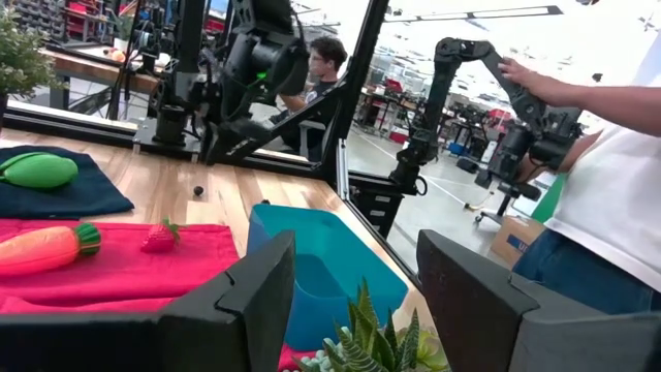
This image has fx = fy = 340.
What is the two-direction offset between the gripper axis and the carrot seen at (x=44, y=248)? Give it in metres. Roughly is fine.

The gripper should go 0.27 m left and 0.10 m down.

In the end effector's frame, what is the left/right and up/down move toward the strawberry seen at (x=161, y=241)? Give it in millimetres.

It's 210 mm left and 134 mm down.

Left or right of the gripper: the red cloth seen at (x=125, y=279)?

Left, I think.

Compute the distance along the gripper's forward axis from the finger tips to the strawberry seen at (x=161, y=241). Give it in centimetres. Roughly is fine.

Still 25 cm.

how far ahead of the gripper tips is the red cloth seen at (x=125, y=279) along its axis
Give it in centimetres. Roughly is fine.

18 cm from the fingertips.

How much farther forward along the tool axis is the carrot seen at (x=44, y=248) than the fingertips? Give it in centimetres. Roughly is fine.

The carrot seen at (x=44, y=248) is 17 cm ahead.

